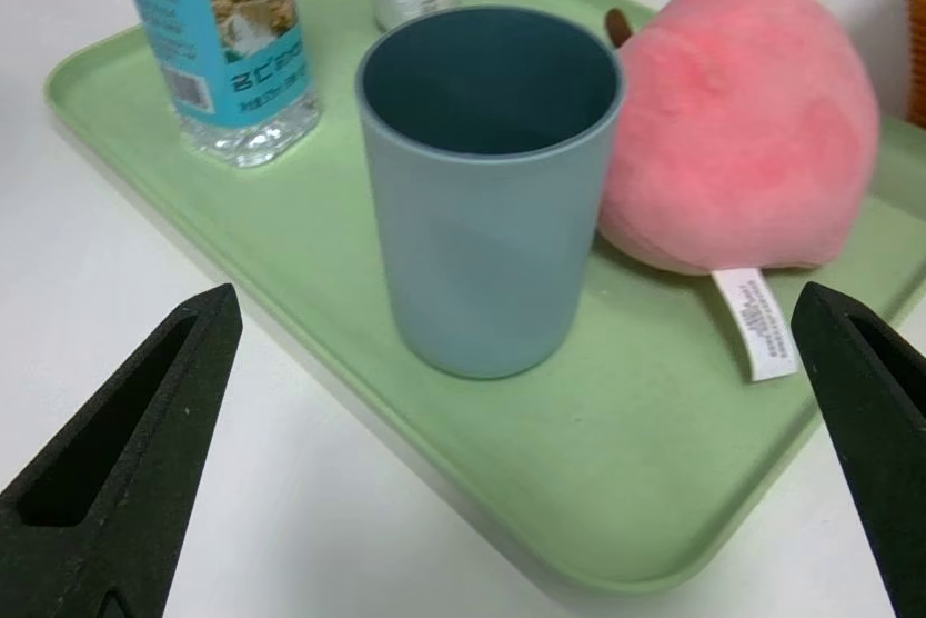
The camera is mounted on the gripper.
Of the tray at <680, 467> and the cup at <485, 189>, which lies nearer to the camera? -> The cup
real length of the cup at <485, 189>? In centimeters, please. No need to be exact. Spell it out. -> Twelve centimetres
Please work out how wide the cup at <485, 189> is. In centimeters, please. No need to be exact. Spell it out. -> Six centimetres
How far would I have to move to get from the tray at <680, 467> to the cup at <485, 189> in a straight line? In centimeters, please. No need to be exact. Spell it out. -> Twelve centimetres
